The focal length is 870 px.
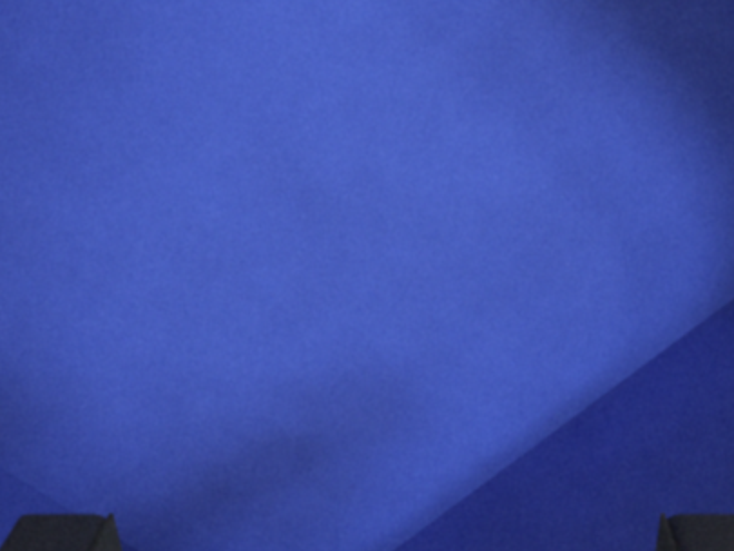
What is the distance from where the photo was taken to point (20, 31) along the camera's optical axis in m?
0.198

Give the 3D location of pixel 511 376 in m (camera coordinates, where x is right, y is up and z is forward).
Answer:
(0.039, -0.027, 0.232)

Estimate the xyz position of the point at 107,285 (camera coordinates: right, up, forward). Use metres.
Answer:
(-0.065, -0.003, 0.227)

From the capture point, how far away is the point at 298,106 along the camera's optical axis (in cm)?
20.1

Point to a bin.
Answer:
(354, 245)

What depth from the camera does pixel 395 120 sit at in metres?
0.200

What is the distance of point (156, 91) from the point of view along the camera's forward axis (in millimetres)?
202

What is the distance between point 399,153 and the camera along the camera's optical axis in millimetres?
204

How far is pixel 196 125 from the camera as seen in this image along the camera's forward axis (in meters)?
0.205

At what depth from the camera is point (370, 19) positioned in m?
0.190

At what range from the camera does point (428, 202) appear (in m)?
0.209
